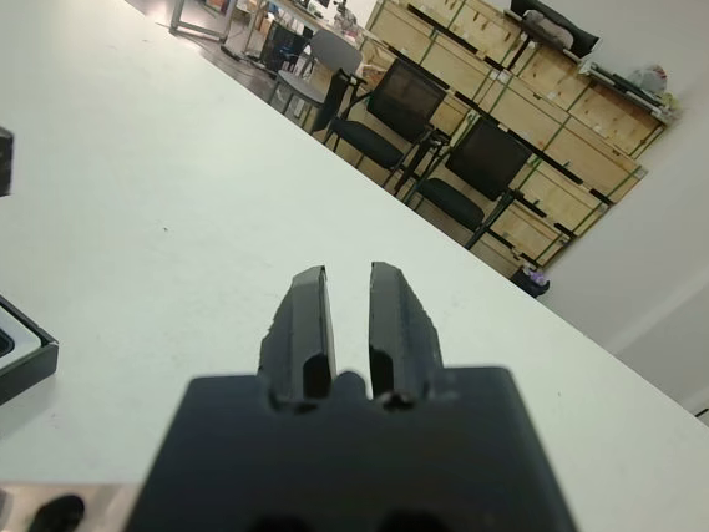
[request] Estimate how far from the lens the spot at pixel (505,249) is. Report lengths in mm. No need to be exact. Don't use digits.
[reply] Two thousand nine hundred millimetres.
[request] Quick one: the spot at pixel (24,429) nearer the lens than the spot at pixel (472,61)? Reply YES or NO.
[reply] YES.
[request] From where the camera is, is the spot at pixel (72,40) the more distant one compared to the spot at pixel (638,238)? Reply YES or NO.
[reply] NO.
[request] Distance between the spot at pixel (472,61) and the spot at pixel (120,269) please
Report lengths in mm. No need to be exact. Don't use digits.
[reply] Three thousand one hundred fifty-nine millimetres.
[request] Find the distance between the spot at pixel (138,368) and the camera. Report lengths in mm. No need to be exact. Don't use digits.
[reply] One hundred eighty-eight millimetres.
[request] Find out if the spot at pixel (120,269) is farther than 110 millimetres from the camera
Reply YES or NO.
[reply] YES.
